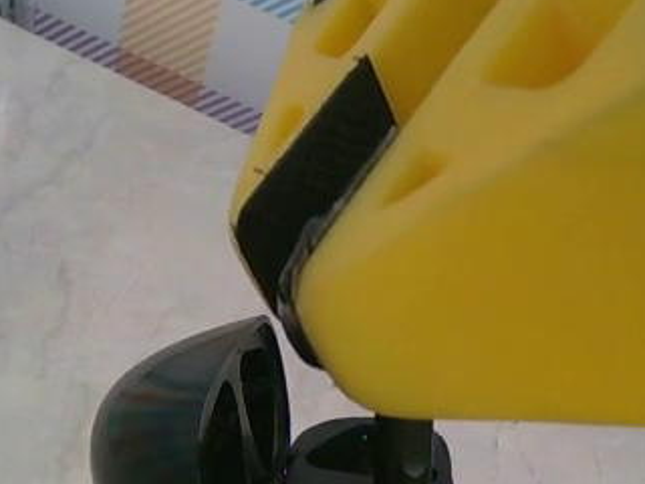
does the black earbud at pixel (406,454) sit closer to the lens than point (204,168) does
yes
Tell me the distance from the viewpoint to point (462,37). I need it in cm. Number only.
8.1
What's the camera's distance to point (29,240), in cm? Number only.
48.3
